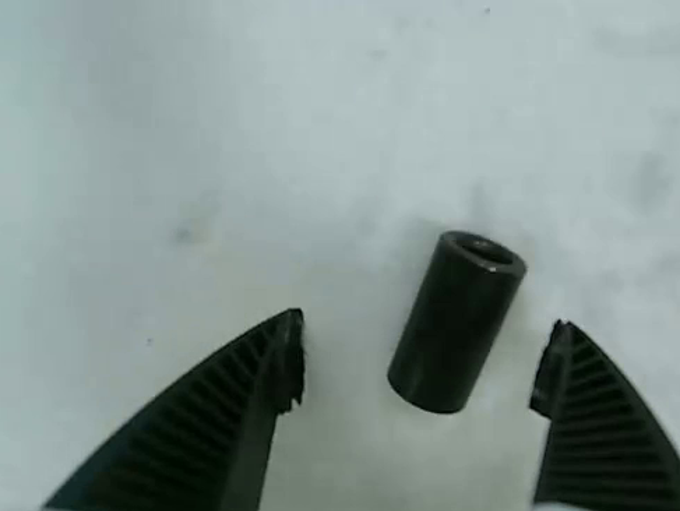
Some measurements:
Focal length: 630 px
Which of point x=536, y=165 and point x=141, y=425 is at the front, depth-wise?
Point x=141, y=425 is closest.
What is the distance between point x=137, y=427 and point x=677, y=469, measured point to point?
~7.9cm
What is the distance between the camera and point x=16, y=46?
Roughly 16.5cm from the viewpoint.
